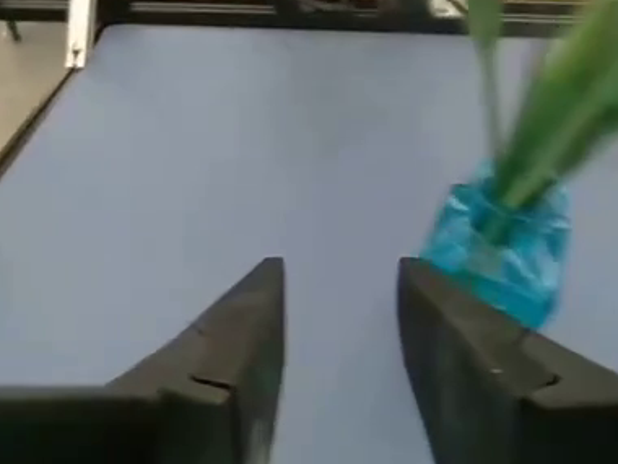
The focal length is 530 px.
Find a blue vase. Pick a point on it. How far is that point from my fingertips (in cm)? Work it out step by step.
Where the fingertips would meet: at (344, 282), depth ~ 10.9 cm
Blue vase: at (508, 271), depth ~ 24.9 cm
Forward = object depth - fingertip depth = 24.9 - 10.9 = 14.0 cm
Right of the fingertips ~ 9.1 cm
Down from the fingertips ~ 1.9 cm
Total distance = sqrt(forward**2 + right**2 + down**2) = sqrt(14.0**2 + 9.1**2 + 1.9**2) = 16.8 cm
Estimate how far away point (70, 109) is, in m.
0.52
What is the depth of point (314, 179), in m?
0.44
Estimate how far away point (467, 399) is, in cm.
7.1
